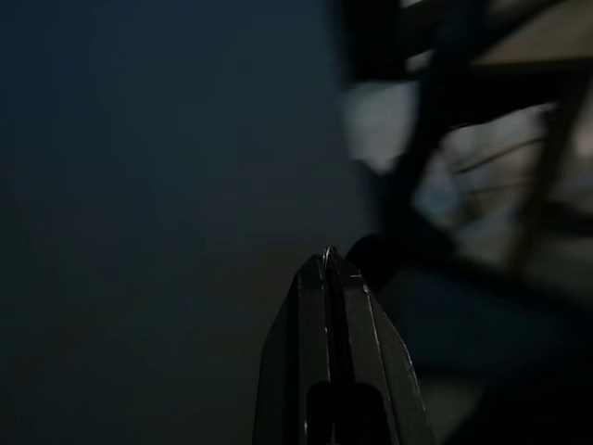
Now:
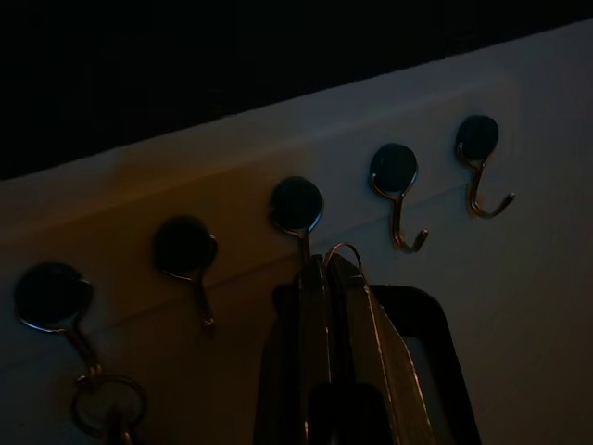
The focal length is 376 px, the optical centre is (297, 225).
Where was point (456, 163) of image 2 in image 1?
out of view
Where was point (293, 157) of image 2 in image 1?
out of view
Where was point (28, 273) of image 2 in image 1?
out of view
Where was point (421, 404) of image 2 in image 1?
on the gripper
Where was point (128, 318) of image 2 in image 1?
out of view
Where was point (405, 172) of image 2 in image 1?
out of view
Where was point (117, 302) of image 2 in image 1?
out of view
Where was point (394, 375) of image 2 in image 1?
on the gripper
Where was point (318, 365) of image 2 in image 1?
on the gripper
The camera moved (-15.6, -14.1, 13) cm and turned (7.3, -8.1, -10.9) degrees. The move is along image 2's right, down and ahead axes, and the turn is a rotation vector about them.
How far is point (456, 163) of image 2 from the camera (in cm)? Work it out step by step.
Same point in image 1: out of view, so can't triangulate
Depth ≈ 15.6 cm
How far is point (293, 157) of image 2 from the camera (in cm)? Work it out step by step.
Same point in image 1: out of view, so can't triangulate
Depth ≈ 12.9 cm
